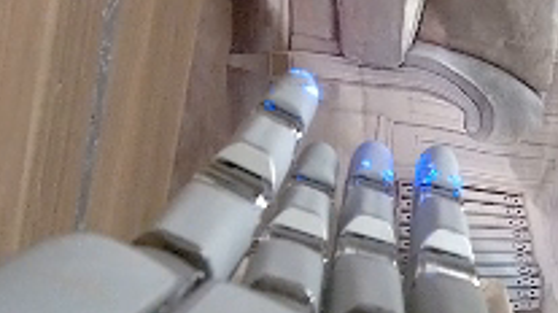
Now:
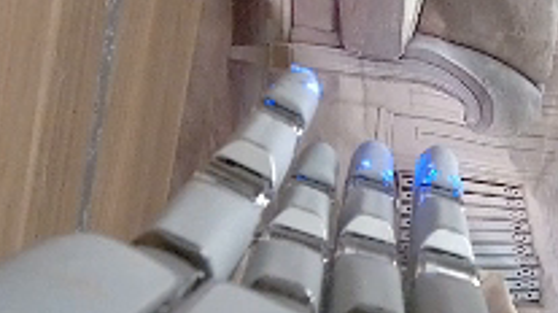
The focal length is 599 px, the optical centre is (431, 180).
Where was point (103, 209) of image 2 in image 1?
[100, 220]
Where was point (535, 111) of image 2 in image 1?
[536, 119]
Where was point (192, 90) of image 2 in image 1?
[191, 98]
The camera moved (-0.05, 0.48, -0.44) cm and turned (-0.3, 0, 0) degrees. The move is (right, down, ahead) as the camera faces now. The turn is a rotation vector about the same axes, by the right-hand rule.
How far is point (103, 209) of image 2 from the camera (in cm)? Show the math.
Same point in image 1: (100, 220)
Lens distortion: small
With the camera's turn undone = (100, 220) rotated by (0.3, 0, 0) degrees = (100, 217)
Parallax in y = 217 - 209 = 8 px, too small to triangulate
Depth by eye ≈ 43.7 cm
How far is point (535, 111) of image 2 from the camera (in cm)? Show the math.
Same point in image 1: (536, 119)
Lens distortion: small, but non-square pixels can throw off triangulation
Depth by eye ≈ 72.2 cm
